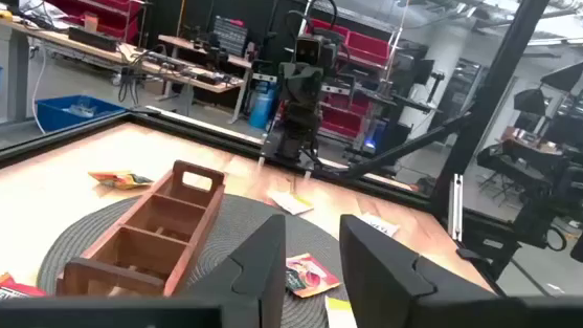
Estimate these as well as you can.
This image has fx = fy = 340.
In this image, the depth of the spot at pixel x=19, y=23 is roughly 1.89 meters.
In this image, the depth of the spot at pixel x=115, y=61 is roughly 1.91 meters.
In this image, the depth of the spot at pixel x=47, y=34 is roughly 1.89 meters.
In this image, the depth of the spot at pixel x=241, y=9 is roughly 4.45 meters.
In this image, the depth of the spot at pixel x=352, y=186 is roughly 0.77 meters.
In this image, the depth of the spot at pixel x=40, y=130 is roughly 2.48 meters.
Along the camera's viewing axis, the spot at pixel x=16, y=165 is 0.44 meters out.
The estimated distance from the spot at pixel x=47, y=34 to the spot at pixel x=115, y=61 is 0.41 meters.
